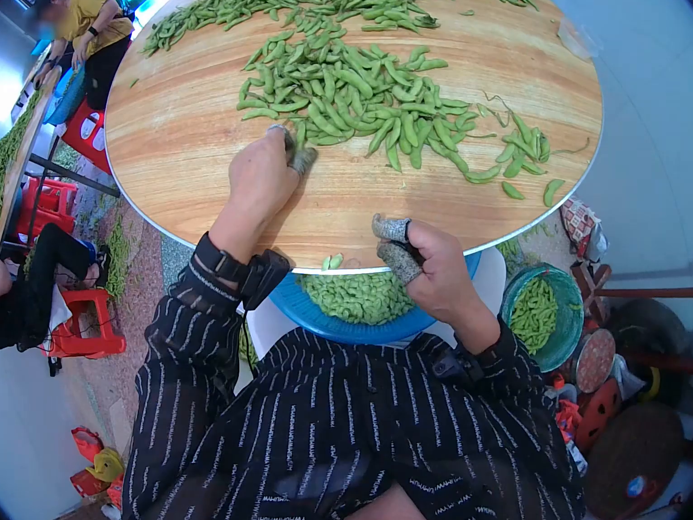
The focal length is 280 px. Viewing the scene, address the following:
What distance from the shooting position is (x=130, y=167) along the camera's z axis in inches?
13.73

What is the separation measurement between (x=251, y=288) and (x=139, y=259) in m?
1.329

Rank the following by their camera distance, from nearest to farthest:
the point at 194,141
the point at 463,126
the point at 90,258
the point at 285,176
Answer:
the point at 285,176 < the point at 463,126 < the point at 194,141 < the point at 90,258

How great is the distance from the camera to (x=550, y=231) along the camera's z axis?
3.236 feet

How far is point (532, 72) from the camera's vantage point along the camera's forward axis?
305mm

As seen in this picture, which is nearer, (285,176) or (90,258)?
(285,176)

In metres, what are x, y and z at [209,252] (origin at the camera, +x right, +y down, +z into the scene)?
(-0.136, -0.007, 0.252)

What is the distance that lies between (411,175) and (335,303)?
0.276m

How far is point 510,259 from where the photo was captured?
998mm

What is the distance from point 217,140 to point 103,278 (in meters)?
1.433

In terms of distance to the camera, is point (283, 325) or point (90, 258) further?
point (90, 258)

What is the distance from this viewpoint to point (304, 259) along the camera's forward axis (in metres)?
0.307

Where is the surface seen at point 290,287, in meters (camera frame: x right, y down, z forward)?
(-0.103, 0.051, 0.498)

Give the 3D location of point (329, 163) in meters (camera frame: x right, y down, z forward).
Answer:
(-0.020, -0.113, 0.314)

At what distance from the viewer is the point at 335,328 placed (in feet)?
1.483

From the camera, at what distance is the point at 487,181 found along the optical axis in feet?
0.972

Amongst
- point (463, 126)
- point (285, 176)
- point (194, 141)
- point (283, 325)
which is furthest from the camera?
point (283, 325)

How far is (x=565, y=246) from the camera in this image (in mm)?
977

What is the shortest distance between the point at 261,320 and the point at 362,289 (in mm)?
211

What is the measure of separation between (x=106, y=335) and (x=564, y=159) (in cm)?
188.2

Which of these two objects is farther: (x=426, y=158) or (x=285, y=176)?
(x=426, y=158)

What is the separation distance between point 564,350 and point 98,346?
2111 millimetres

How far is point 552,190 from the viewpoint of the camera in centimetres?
28.0
